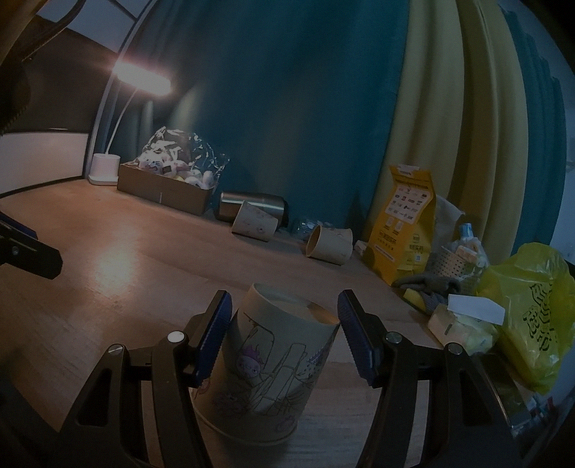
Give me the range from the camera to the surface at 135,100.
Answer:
Maybe 42.4 centimetres.
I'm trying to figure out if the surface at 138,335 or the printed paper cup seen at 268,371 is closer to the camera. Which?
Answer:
Pretty sure it's the printed paper cup seen at 268,371.
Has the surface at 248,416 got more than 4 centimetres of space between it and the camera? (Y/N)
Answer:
Y
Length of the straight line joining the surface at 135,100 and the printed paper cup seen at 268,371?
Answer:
68.5 centimetres or so.
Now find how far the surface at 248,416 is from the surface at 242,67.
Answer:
Around 67.0 centimetres, point to point.
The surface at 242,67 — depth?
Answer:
46.2 centimetres or so.
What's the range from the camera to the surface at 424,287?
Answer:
The depth is 35.7 centimetres.
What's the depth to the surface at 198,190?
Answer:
It's 46.4 centimetres away.
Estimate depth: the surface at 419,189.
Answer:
41.6 centimetres.
